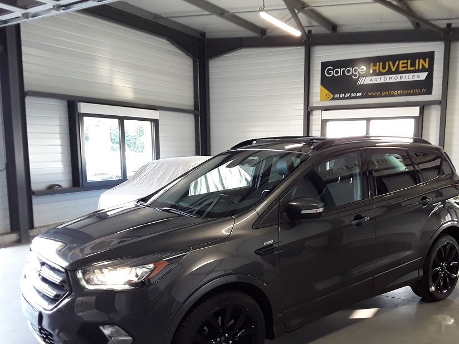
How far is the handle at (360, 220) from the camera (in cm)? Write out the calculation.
Edges: (352, 225), (367, 215)
Real size ≈ 14.1 cm
Apparent size = √((367 − 352)² + (225 − 215)²) = 18 px
Focal length ≈ 430 px
Distance from the camera = focal length × real size ÷ apparent size = 430 × 14.1 ÷ 18 = 336.8 cm
